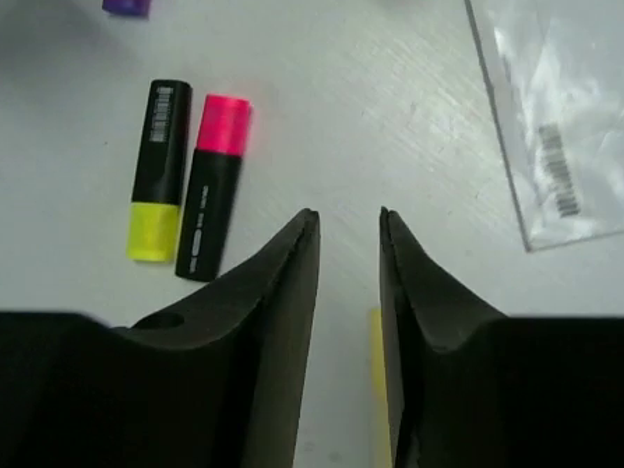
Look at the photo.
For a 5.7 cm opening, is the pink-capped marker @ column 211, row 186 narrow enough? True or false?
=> true
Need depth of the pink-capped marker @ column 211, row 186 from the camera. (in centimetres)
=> 30.5 cm
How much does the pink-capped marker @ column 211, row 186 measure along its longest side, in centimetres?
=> 10.4 cm
